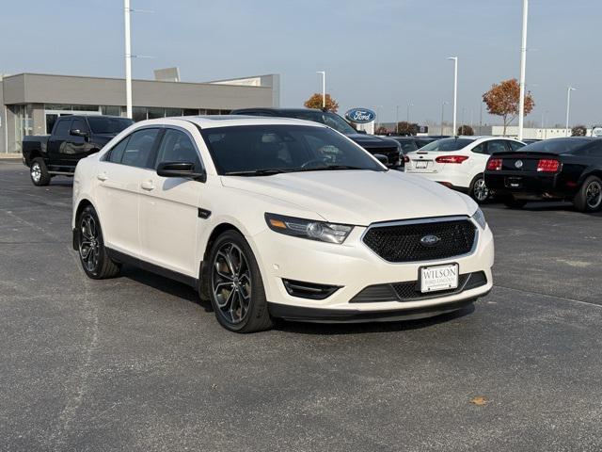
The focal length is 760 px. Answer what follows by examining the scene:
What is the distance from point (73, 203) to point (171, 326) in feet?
9.55

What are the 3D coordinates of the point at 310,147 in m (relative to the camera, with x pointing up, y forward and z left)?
(0.69, 6.71, -0.09)

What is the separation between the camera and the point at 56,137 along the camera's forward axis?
19812mm

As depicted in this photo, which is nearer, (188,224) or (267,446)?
(267,446)

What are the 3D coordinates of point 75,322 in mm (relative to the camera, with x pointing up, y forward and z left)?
(-766, 6066, 1789)

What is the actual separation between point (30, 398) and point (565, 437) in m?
2.90

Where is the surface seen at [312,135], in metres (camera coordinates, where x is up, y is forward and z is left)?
(0.82, 6.90, -0.11)

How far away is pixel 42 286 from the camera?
7445 mm

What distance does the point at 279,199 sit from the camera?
5422 millimetres

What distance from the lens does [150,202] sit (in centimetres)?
668

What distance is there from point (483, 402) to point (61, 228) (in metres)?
8.85

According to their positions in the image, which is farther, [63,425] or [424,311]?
[424,311]

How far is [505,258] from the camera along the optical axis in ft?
29.5

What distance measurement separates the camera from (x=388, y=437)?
3.76 metres

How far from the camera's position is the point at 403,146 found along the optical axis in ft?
84.5

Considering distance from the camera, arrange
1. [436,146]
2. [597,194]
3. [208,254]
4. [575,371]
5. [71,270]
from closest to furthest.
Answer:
[575,371], [208,254], [71,270], [597,194], [436,146]

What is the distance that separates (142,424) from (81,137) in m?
16.2

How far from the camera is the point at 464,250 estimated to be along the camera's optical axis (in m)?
5.49

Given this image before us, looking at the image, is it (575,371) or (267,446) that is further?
(575,371)

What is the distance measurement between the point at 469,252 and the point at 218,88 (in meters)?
50.5

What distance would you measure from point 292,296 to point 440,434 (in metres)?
1.70

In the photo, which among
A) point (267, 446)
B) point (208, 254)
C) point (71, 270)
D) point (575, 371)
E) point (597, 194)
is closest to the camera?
point (267, 446)

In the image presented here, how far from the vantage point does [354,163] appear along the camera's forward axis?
6703 millimetres
